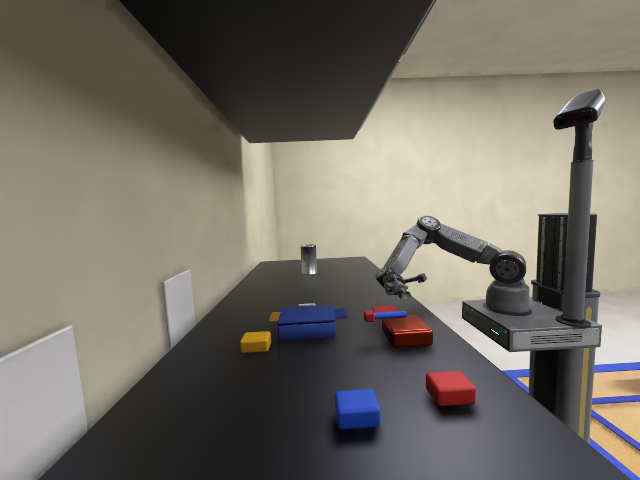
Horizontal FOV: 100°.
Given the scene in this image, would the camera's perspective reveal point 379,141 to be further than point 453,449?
Yes

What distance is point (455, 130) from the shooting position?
3534 millimetres

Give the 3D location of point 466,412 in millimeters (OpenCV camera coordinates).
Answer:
(280, 330, 512)

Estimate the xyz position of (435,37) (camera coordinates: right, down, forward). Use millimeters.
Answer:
(1142, -2002, 2646)

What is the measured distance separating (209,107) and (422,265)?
10.676 feet

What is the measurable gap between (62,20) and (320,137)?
56.33 inches

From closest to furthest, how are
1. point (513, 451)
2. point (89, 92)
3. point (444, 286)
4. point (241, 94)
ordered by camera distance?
point (513, 451)
point (89, 92)
point (241, 94)
point (444, 286)

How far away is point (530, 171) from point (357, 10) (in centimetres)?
404.1

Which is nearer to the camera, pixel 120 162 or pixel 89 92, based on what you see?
pixel 89 92

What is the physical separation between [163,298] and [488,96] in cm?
431.2

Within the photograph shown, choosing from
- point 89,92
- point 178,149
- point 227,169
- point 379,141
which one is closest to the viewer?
point 89,92

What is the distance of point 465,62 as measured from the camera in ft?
10.29

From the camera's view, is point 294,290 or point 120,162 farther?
point 294,290

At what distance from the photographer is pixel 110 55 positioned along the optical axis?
26.30 inches

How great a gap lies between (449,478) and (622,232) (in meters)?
5.29

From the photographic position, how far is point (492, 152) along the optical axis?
3.58 m

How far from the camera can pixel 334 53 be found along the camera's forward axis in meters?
0.87

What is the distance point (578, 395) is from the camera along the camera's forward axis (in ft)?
3.29

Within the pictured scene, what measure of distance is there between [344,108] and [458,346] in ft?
3.79

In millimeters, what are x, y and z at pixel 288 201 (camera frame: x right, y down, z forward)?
(-420, -513, 3564)

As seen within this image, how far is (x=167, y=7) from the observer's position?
0.65m

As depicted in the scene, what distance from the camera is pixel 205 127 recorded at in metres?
1.27

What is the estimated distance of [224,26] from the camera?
2.361 feet
